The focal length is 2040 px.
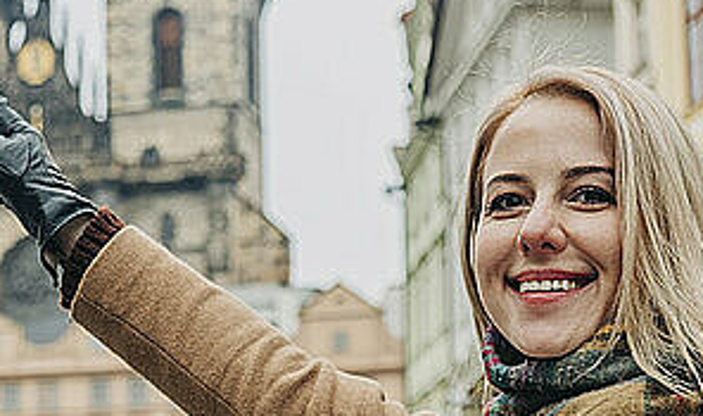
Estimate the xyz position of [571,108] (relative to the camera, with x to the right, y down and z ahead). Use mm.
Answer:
(183, -83, 1709)

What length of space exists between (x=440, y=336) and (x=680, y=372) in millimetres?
31662

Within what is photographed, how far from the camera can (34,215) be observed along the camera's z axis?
1.85 metres

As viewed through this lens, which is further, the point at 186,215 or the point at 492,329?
the point at 186,215

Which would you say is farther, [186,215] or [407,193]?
[186,215]

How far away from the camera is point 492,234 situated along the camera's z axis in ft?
5.56

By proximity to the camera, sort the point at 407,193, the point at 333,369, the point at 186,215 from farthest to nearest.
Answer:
the point at 186,215 > the point at 407,193 > the point at 333,369

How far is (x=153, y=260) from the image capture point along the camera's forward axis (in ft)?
6.02

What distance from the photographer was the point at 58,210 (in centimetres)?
184

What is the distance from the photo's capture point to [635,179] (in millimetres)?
1622

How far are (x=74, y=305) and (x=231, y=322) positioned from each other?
15 centimetres

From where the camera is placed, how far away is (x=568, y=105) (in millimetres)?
1713

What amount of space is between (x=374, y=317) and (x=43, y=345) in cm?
1106

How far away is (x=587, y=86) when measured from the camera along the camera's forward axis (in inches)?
66.6

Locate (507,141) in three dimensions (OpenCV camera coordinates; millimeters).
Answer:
(131, -56, 1721)

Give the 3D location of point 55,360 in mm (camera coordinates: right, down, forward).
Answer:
(-9326, 4797, 63967)

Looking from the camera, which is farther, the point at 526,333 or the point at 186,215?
the point at 186,215

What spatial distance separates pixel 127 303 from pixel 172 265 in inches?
2.1

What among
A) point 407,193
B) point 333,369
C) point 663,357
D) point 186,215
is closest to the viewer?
point 663,357

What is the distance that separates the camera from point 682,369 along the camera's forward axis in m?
1.55

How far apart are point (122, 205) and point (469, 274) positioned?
78.0 meters

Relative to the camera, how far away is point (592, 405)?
5.09ft

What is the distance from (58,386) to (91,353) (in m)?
1.66
